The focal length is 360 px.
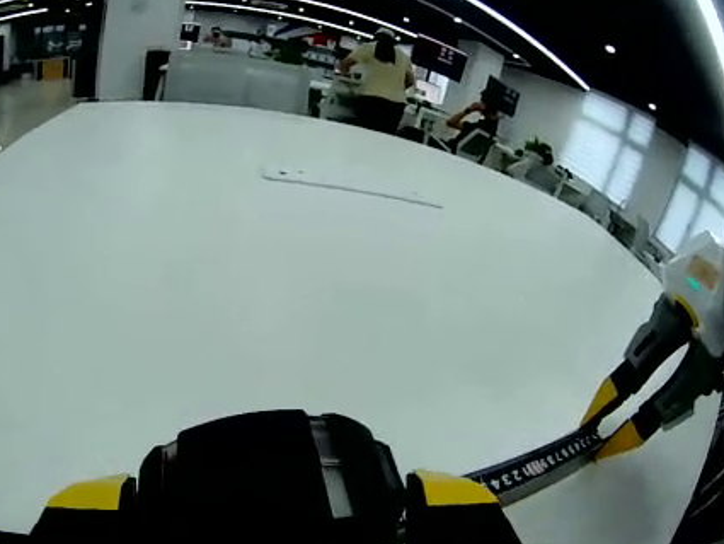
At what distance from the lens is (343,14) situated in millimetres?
5455

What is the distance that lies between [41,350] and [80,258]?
0.098 metres

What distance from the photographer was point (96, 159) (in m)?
0.375

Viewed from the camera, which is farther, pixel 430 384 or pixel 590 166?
pixel 590 166

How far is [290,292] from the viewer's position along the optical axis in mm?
260

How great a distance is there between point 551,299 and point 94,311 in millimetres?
451

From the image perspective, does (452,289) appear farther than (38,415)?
Yes

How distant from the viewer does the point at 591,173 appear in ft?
15.718

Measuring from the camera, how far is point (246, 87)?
98.2cm

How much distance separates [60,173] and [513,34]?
6.846 meters

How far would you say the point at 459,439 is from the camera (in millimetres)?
196

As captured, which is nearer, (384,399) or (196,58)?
(384,399)

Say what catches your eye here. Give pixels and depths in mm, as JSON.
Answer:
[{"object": "black tape measure case", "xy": [266, 491], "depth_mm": 68}]

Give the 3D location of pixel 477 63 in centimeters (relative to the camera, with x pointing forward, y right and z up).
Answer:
(579.1, 234.6, 388.6)

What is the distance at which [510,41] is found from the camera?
5204 mm

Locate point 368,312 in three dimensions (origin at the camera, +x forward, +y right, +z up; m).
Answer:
(0.268, 0.005, -0.030)

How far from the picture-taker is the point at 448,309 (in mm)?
304

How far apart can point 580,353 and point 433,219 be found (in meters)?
0.251
